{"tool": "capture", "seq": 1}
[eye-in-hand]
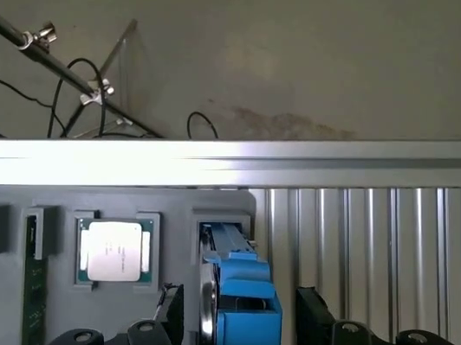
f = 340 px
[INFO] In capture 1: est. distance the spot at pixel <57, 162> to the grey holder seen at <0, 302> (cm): 11
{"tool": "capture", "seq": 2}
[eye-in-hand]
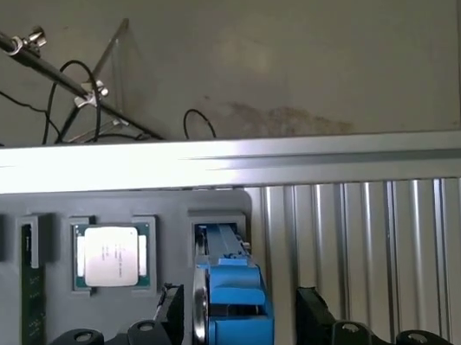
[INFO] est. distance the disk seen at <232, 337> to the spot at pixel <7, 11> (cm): 132
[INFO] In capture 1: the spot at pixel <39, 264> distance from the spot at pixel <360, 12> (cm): 127
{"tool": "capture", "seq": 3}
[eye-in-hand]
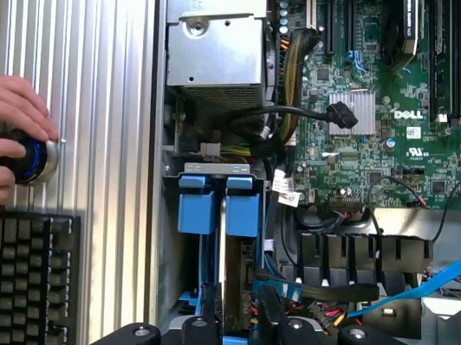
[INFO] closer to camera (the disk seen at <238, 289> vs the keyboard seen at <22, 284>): disk
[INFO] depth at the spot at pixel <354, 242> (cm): 28
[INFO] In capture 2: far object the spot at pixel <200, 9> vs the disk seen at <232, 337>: spot at pixel <200, 9>
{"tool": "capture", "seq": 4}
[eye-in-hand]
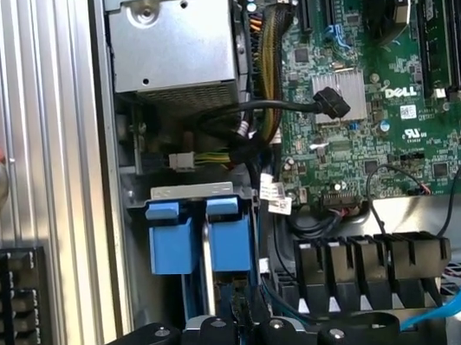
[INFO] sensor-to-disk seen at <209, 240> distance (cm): 18
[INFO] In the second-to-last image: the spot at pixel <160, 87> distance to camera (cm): 22
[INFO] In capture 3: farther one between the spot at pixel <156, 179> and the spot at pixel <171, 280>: spot at pixel <171, 280>
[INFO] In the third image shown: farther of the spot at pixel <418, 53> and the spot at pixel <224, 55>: spot at pixel <418, 53>
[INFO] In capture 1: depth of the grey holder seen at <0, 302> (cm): 24
